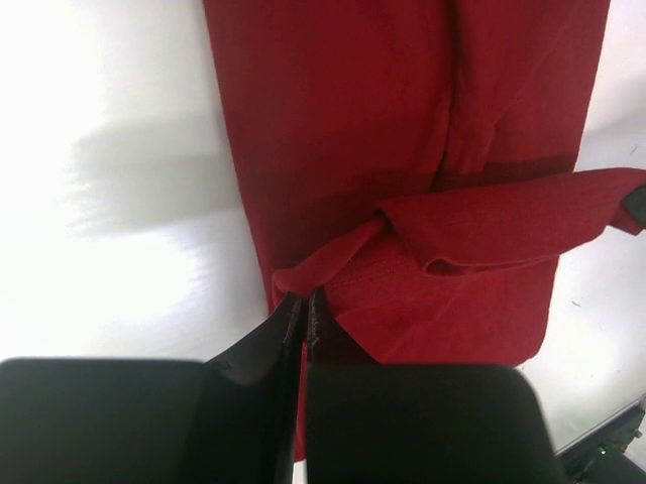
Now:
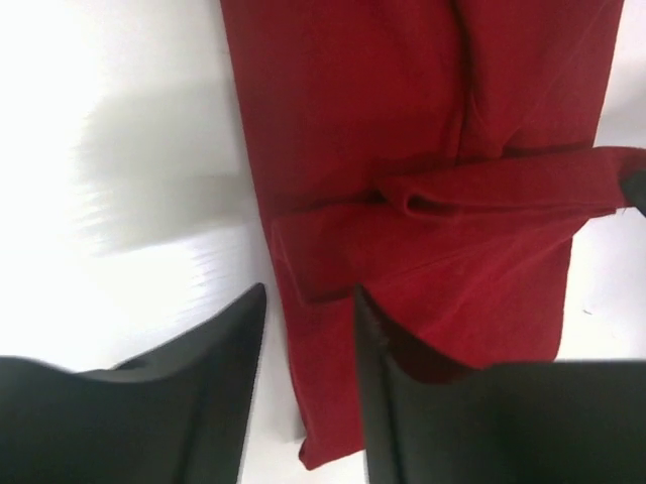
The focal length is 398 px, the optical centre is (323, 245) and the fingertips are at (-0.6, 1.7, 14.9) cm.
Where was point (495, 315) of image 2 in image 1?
[482, 314]
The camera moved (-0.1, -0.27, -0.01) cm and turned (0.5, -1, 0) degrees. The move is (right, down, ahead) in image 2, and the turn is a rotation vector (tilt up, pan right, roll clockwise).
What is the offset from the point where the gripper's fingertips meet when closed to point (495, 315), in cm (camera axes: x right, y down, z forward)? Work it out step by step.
Same point in image 1: (482, 314)
Lens distortion: small
Corrected for the turn = (482, 314) rotated by (-0.5, 1, 0) degrees = (490, 318)
Shift in x = 490 - 495 = -5 px, too small to triangulate
Estimated depth ≈ 25.1 cm
Right of the camera = (x - centre x) · depth / focal length = (495 - 323) · 25.1 / 398 = 10.8 cm
Down from the camera = (y - centre y) · depth / focal length = (315 - 245) · 25.1 / 398 = 4.4 cm
From the fingertips = (right, down, depth) - fingertips = (10.8, 4.4, 25.1) - (-0.6, 1.7, 14.9) = (11.4, 2.7, 10.2) cm
Would closing now pinch that exact spot? no
